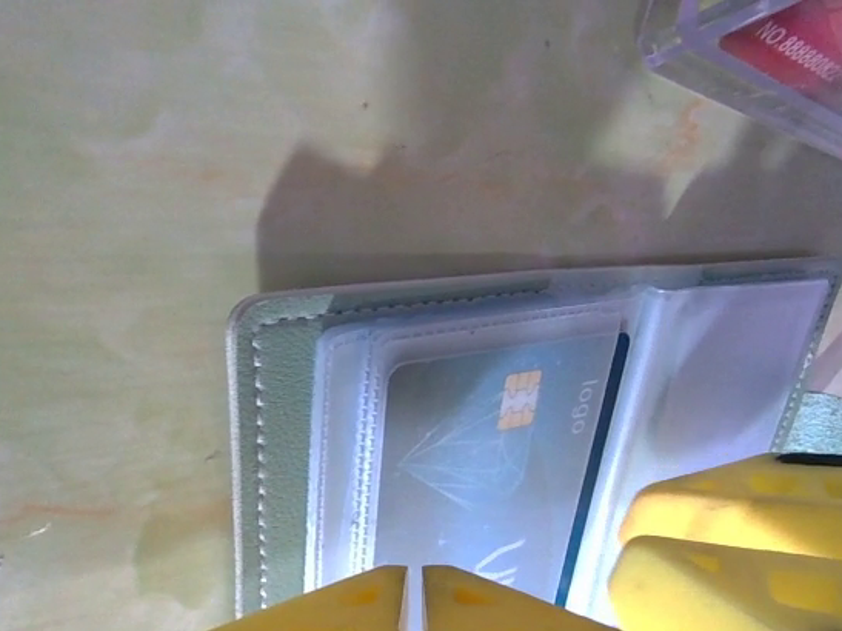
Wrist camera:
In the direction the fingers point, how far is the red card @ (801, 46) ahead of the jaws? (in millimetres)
50 millimetres
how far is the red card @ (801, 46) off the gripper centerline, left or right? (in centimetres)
right by 6.6 centimetres
